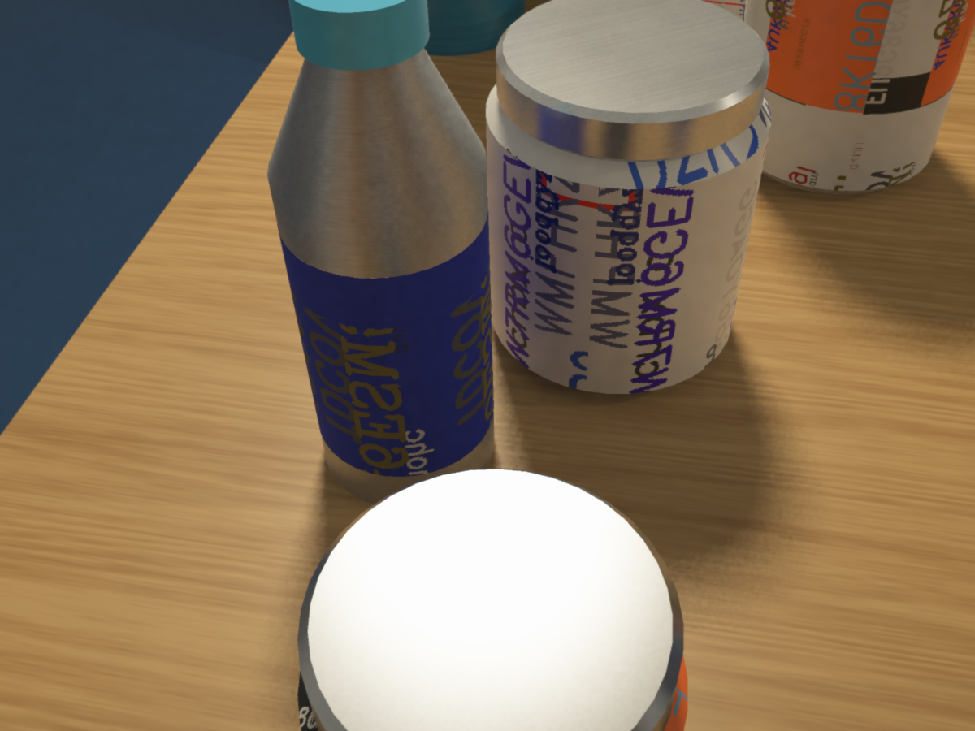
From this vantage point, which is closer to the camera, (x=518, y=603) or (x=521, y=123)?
(x=518, y=603)

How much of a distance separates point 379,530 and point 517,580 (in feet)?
0.09

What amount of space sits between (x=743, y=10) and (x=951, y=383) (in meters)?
0.22

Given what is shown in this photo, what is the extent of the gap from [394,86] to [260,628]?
149 mm

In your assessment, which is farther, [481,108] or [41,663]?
[481,108]

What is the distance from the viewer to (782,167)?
409 mm

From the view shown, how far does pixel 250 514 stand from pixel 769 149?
9.84 inches

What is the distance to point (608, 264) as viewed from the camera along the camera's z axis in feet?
0.96

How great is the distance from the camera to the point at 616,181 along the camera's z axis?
27.3 centimetres

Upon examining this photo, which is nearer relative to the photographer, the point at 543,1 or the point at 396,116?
the point at 396,116

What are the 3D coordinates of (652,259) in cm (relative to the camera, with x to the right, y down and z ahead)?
(4.7, -3.0, 29.0)

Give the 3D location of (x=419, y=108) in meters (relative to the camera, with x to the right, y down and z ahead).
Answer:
(-0.015, -0.058, 0.228)

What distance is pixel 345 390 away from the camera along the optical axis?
10.76 inches

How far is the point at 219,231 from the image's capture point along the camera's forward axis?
40.6 centimetres

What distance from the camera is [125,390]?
1.127 ft

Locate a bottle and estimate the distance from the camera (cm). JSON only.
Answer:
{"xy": [386, 248], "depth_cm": 23.6}

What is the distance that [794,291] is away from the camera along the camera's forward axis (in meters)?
0.37

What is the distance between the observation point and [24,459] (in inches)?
12.69
